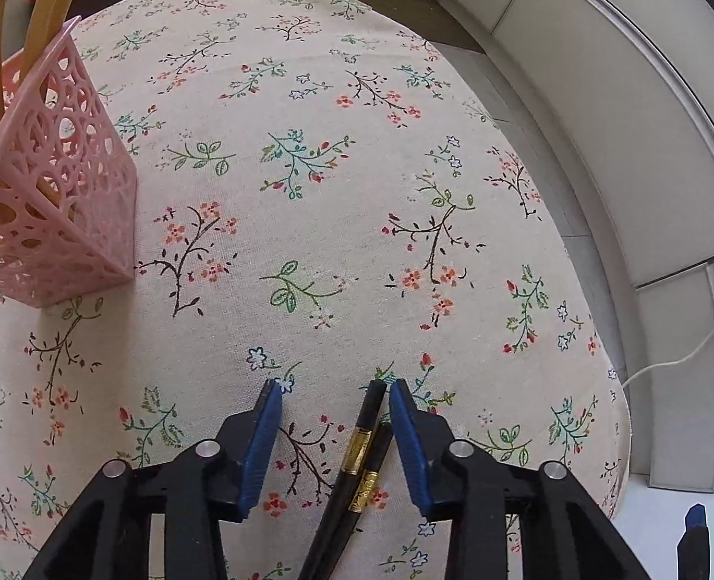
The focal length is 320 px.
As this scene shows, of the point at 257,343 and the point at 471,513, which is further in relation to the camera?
the point at 257,343

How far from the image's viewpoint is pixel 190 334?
123 mm

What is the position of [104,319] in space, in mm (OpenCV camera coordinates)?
(-116, 12, 114)

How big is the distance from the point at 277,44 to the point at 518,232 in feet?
0.71

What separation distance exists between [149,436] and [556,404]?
0.21 meters

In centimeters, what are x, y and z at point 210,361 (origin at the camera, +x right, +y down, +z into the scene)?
(-6.1, 2.9, 12.2)

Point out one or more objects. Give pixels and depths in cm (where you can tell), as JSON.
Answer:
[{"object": "floral tablecloth", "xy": [318, 188], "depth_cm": 15.4}, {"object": "pink lattice utensil holder", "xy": [52, 194]}]

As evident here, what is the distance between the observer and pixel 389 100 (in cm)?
18.5

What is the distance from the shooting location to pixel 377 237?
0.503ft

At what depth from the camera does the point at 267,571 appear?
3.87 inches

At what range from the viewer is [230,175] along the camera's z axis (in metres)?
0.15

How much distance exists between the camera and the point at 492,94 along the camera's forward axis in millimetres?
643

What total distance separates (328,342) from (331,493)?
0.218 feet

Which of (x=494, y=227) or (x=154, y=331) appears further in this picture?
(x=494, y=227)

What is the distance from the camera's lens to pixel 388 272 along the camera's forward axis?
15.0 cm

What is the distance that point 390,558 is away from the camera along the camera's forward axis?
11.1cm

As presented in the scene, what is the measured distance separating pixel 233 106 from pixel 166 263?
10.5cm
